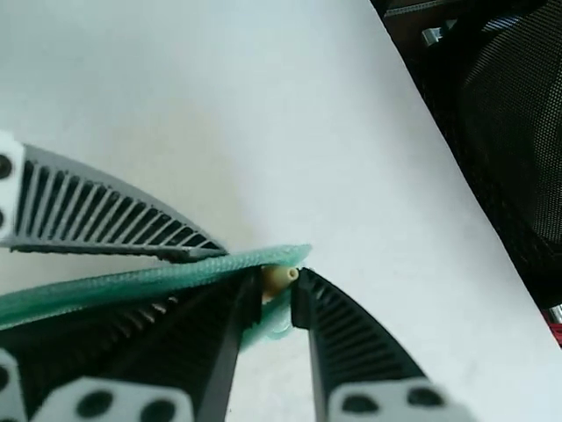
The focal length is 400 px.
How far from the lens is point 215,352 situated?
0.089 m

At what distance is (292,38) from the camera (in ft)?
1.285

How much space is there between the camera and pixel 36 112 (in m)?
0.299

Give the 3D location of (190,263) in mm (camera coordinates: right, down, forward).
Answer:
(-28, 19, 130)

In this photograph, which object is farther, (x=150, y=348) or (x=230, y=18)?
(x=230, y=18)

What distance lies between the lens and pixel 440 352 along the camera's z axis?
37.5cm

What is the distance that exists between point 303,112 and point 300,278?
0.275 m

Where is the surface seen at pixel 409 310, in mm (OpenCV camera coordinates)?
(123, 97, 371)

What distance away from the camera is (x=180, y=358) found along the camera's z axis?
0.281ft

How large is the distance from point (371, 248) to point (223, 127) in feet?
0.572

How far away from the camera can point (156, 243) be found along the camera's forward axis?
0.116 m

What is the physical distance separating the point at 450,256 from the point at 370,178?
11.2cm

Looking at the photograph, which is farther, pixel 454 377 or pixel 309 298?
pixel 454 377

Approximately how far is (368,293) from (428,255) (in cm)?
7.7

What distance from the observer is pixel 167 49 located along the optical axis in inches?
13.70

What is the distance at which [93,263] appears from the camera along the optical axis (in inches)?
11.31

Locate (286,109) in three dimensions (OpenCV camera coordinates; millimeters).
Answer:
(9, -90, 374)

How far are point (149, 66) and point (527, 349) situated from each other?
45.1 cm

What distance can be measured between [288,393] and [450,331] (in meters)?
0.169

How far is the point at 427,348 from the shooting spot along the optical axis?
0.371 metres

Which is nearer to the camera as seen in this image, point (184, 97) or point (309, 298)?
point (309, 298)
